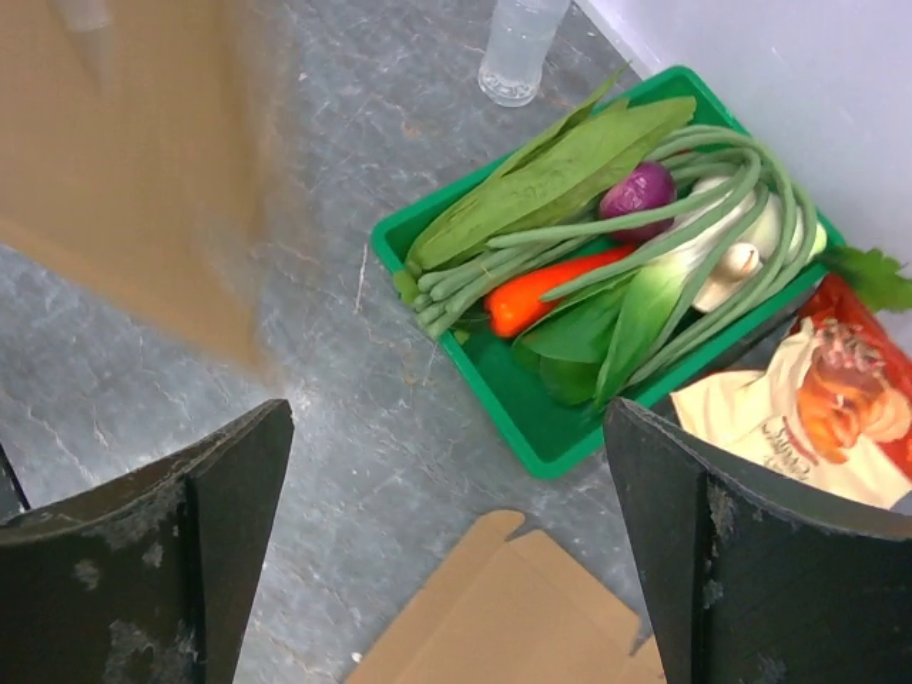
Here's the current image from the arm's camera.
Relative to the hand, does the cardboard box at x=510, y=612 fall on the left or right?
a) right b) left
Answer: a
the green vegetable crate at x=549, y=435 less than 450 millimeters from the end effector fingertips
a) No b) Yes
Answer: b
How far away does the cardboard box at x=510, y=612 sit from the point where this was shot?
a) 618 millimeters b) 434 millimeters
Answer: b
